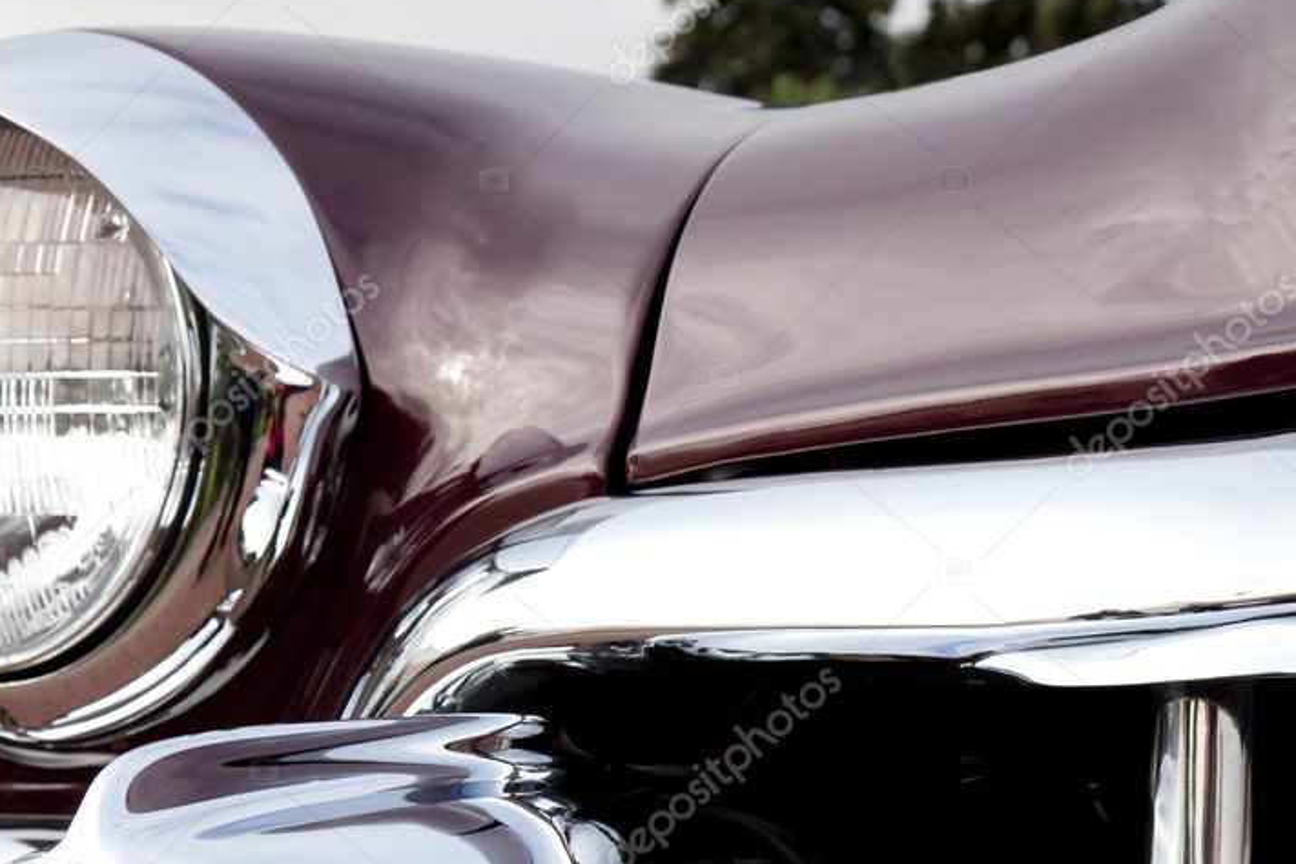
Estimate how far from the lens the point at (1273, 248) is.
Around 84.6 cm.

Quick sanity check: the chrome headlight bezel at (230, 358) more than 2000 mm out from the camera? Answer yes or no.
no

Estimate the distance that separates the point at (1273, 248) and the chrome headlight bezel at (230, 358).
I'd say 30.9 cm.

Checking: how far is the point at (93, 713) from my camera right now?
The point at (93, 713) sits about 103.5 cm away.

